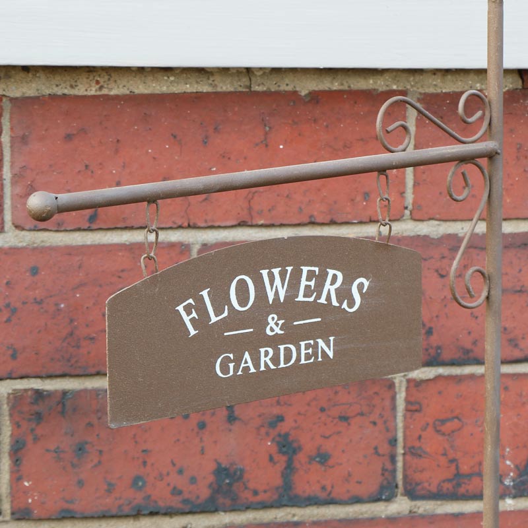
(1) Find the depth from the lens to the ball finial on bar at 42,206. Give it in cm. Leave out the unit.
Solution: 52.9
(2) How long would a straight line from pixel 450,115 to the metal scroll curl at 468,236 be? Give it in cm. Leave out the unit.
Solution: 13.0
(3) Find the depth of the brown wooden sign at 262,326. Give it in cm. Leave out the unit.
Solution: 57.7
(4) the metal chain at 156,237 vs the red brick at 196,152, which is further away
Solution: red brick
